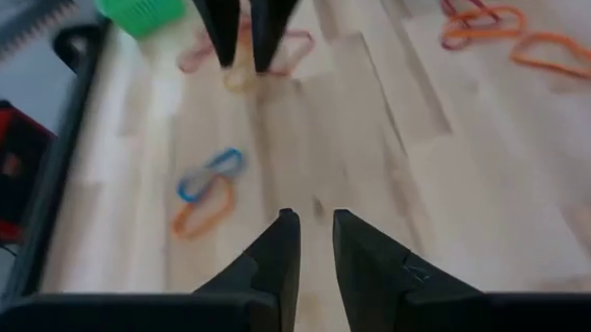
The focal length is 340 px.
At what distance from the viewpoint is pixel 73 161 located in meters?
0.387

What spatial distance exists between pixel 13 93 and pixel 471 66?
2.597 meters

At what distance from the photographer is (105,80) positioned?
1.482ft

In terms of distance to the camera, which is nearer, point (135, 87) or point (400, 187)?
point (400, 187)

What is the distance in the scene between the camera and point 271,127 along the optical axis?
343mm

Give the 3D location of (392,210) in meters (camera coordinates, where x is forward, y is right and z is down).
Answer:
(0.272, 0.077, 0.036)

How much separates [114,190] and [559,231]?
1.287ft

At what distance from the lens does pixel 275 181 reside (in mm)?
311

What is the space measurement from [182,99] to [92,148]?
0.123 m

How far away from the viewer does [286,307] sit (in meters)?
0.067

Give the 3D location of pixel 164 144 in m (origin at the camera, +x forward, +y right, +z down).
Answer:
(0.367, -0.144, -0.024)

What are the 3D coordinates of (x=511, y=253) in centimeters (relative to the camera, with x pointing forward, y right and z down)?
(23.7, 15.0, 6.1)

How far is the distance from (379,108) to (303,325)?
20.2 cm

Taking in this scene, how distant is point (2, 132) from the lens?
1313 millimetres

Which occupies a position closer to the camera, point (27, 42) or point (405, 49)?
point (405, 49)

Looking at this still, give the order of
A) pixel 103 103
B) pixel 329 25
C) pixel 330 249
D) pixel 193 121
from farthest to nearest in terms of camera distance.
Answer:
pixel 103 103 > pixel 329 25 > pixel 193 121 > pixel 330 249

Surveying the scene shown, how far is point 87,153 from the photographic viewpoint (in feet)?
1.277

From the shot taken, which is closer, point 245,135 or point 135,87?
point 245,135

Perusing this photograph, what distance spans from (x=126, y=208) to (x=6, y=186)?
1.375 metres

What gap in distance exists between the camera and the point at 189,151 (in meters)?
0.353

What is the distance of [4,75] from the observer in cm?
215.6

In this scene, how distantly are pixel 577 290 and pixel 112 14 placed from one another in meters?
0.554

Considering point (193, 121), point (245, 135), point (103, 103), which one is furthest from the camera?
point (103, 103)
